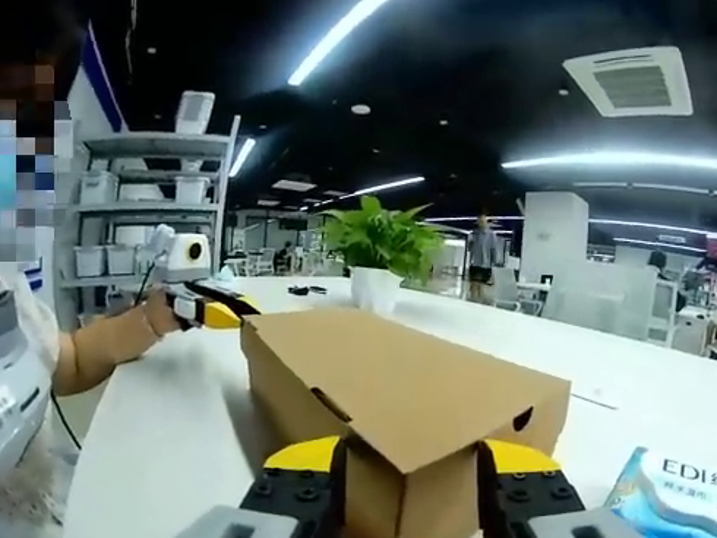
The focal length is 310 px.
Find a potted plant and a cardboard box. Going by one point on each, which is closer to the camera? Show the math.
Potted plant: at (385, 246), depth ≈ 83.5 cm
Cardboard box: at (411, 396), depth ≈ 15.9 cm
Depths: 15.9 < 83.5
Closer to the camera: cardboard box
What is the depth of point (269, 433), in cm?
25.5
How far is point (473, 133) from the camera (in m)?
3.305
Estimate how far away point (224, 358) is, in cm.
42.0
